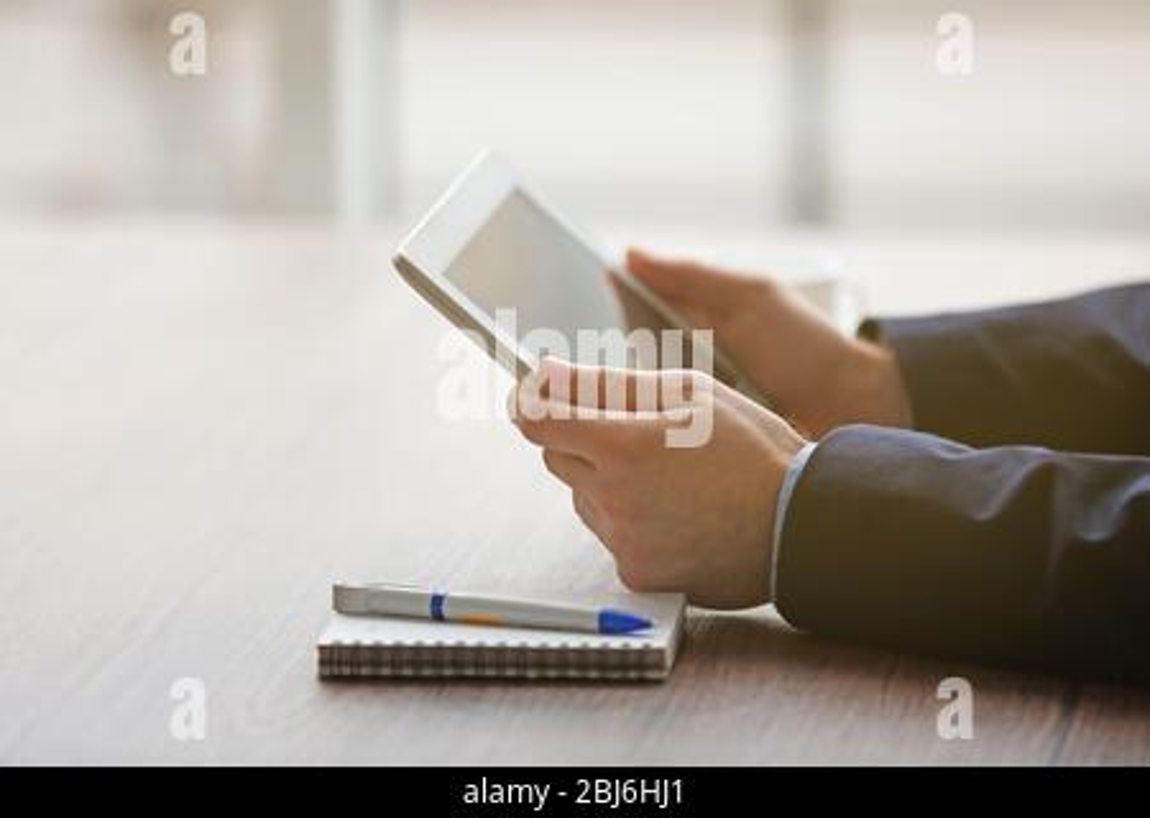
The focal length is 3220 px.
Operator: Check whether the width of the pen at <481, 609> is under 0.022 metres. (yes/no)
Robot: yes
